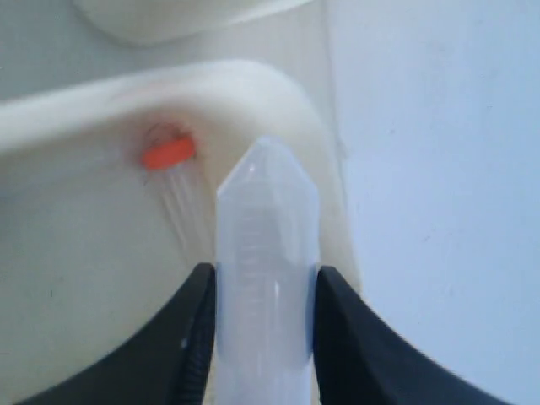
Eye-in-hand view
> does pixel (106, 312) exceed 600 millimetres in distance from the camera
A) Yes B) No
B) No
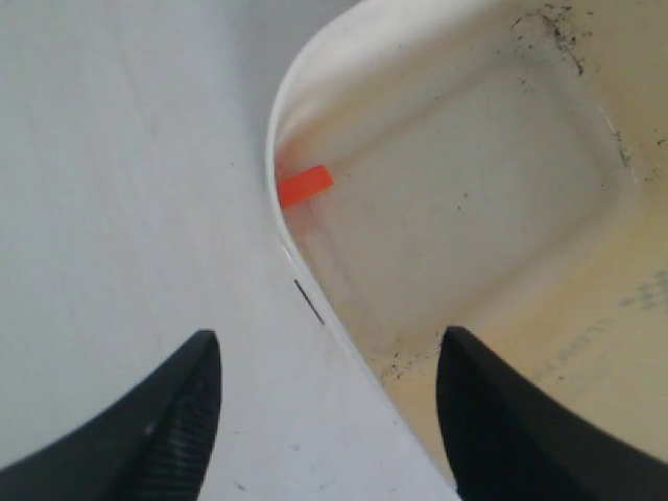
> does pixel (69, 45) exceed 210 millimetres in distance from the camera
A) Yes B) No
A) Yes
